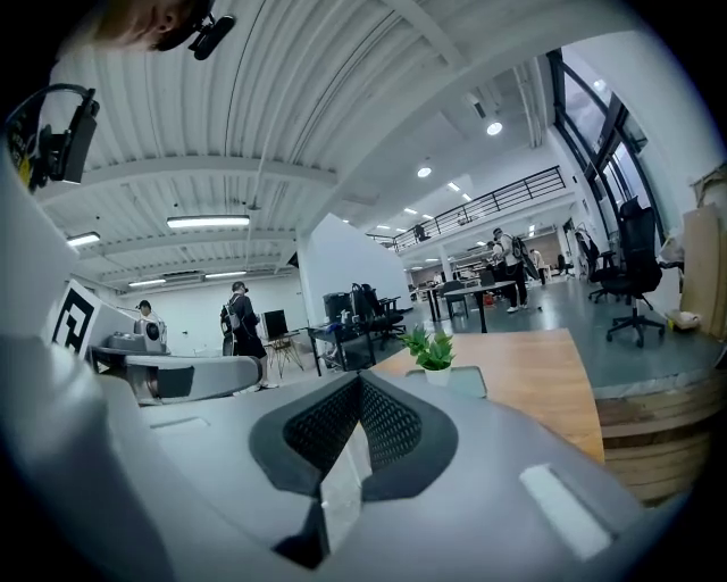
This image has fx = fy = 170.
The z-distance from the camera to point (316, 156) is 67 inches.
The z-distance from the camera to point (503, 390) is 18 inches.
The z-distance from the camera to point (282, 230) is 133 inches.
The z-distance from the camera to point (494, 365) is 25 inches.
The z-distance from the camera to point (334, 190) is 84 inches.
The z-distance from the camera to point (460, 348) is 36 inches.
